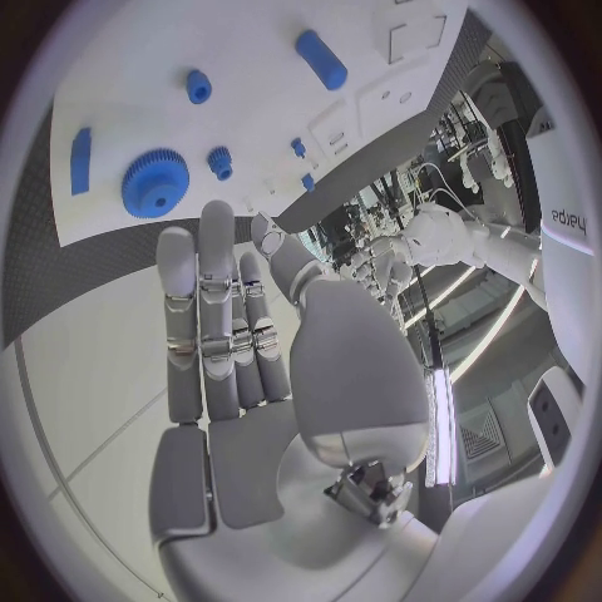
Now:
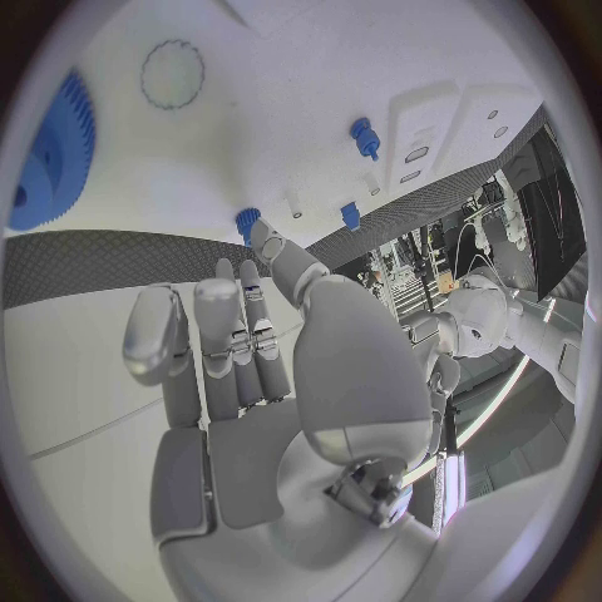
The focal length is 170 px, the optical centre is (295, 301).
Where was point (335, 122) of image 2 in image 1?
[281, 147]
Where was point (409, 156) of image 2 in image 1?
[333, 141]
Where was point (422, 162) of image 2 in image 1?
[346, 139]
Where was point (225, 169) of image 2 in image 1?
[233, 181]
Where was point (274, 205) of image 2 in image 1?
[257, 189]
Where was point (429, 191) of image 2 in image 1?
[373, 148]
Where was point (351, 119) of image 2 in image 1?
[289, 142]
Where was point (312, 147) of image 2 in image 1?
[273, 159]
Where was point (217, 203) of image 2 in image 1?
[229, 197]
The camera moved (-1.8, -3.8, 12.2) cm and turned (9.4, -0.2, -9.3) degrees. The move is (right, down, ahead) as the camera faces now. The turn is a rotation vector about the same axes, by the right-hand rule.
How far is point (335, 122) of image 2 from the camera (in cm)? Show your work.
Same point in image 1: (281, 147)
Lens distortion: too large to triangulate
Estimated depth ≈ 7.7 cm
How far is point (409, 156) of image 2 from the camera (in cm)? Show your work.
Same point in image 1: (333, 141)
Lens distortion: too large to triangulate
Estimated depth ≈ 10.9 cm
